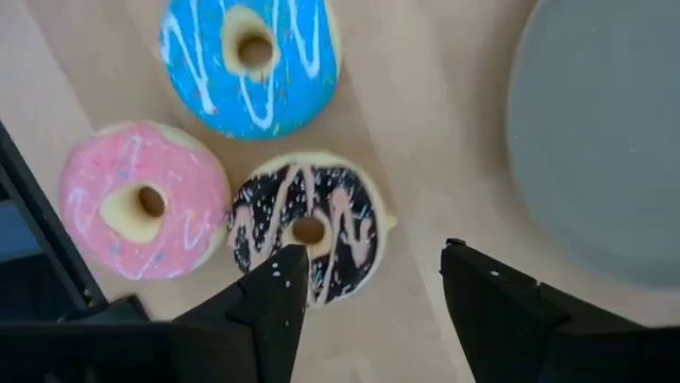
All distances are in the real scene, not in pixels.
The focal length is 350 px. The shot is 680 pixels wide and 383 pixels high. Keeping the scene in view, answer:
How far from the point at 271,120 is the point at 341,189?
0.047m

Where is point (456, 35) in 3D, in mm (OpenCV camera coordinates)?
(61, -84, 182)

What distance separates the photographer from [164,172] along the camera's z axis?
166mm

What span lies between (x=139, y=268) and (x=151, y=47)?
4.59 inches

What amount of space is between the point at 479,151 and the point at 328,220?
95 mm

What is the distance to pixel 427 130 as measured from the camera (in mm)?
192

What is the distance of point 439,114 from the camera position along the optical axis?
19.0cm

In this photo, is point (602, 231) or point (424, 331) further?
point (424, 331)

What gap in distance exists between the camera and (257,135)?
16.5cm

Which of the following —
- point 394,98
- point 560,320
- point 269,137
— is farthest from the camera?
point 394,98

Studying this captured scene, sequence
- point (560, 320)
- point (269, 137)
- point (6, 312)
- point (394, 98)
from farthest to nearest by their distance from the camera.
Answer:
point (6, 312), point (394, 98), point (269, 137), point (560, 320)

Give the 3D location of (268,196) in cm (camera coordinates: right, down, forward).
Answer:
(-3.7, 0.2, 17.2)

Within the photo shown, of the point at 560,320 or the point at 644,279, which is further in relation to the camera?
the point at 644,279

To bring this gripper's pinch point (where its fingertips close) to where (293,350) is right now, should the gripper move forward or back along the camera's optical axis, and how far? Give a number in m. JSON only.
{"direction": "back", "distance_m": 0.021}

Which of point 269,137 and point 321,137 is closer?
point 269,137

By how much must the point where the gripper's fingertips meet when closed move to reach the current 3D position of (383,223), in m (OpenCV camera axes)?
(0.011, -0.002, 0.072)

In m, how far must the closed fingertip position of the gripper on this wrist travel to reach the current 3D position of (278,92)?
0.090

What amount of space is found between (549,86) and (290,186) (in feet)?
0.484

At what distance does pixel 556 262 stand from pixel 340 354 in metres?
0.146

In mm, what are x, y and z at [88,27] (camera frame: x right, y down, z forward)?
(-134, -88, 180)

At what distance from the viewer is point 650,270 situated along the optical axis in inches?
7.81

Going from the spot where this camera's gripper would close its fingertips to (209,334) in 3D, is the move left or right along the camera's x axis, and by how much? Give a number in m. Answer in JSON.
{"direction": "left", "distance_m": 0.027}

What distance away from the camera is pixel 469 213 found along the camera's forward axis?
20.1cm

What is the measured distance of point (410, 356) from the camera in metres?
0.220

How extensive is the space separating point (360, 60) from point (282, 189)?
0.081m

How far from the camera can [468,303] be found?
8.7 cm

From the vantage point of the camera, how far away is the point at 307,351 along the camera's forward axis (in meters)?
0.220
